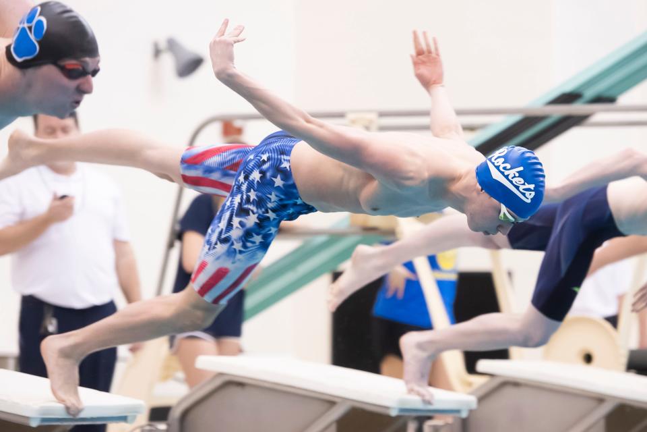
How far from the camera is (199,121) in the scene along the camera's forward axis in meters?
17.5

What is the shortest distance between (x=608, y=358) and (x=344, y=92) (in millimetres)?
8607

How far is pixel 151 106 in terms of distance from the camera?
16656 millimetres

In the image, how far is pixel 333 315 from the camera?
18.5 m

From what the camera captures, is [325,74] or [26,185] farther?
[325,74]

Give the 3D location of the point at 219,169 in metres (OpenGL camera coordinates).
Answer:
(-0.41, 0.18, -7.92)

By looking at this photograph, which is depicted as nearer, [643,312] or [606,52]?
[643,312]

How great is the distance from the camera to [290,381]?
912cm

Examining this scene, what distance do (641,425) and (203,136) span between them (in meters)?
8.65

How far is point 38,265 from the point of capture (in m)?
8.90

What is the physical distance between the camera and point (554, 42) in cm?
1909

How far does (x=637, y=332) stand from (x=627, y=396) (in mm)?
10354

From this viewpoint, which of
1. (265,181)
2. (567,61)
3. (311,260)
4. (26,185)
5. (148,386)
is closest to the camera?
(265,181)

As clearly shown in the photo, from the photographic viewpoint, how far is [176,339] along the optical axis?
10.8m

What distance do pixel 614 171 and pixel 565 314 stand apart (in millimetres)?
1395

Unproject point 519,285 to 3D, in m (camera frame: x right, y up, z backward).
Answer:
(1.80, -0.64, -18.62)

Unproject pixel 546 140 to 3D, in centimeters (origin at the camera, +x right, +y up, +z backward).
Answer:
(133, 45, -1206)

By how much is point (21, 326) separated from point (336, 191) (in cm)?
219

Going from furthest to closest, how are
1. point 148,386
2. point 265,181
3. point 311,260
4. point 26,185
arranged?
point 311,260 > point 148,386 > point 26,185 > point 265,181

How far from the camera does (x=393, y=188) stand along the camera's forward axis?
271 inches

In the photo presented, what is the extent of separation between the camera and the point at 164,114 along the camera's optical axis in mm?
16906

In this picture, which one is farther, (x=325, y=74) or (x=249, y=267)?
(x=325, y=74)

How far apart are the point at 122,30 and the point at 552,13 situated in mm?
4844
